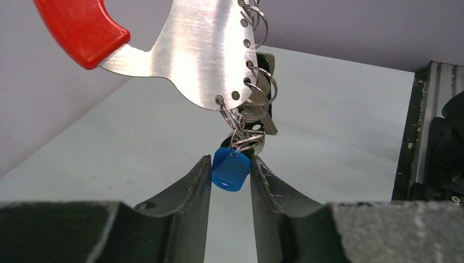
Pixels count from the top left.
**If a person looks straight into the lens, is the blue key located at (231, 168) on their right side relative to the red plastic handle?**
no

**If a point cloud filter discards everything beyond a cutoff distance, which of the blue key located at (231, 168) or the red plastic handle could survive while the other is cut?**
the red plastic handle

**If the robot collected items in top-down order as shown in the photo, which of the red plastic handle or the blue key located at (231, 168) would be collected earlier?**
the red plastic handle

**Suppose a camera move to centre the red plastic handle is too large. Which side of centre will the red plastic handle end up on, left or right?**
right

**Going from the bottom of the image toward the top, which do you get to later: the blue key located at (231, 168) or the red plastic handle?**
the red plastic handle

**Suppose you list the objects from nearest to farthest relative to the camera. Is the red plastic handle listed later than the blue key located at (231, 168)?**
no

